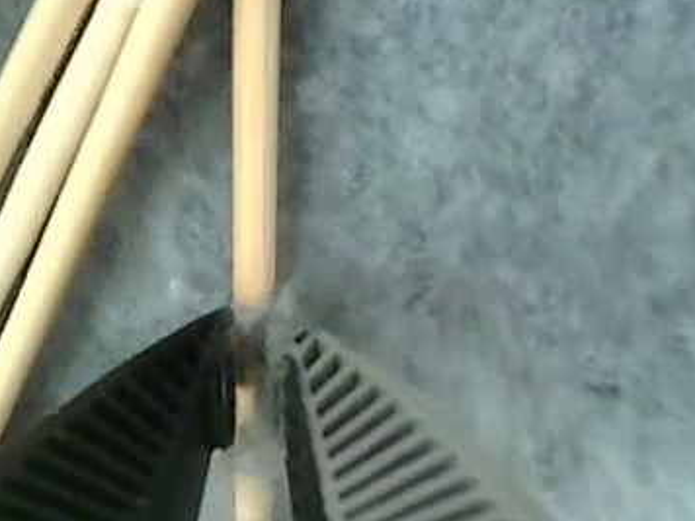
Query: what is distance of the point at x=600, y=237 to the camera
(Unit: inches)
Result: 4.9 in.
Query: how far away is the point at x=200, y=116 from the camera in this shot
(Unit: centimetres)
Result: 11.3 cm.
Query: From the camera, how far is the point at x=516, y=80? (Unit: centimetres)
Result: 11.2 cm.
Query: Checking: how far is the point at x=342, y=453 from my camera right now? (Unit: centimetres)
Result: 10.3 cm.
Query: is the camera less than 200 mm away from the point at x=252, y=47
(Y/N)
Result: Y.
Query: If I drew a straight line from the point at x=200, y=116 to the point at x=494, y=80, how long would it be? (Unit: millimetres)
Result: 38 mm.
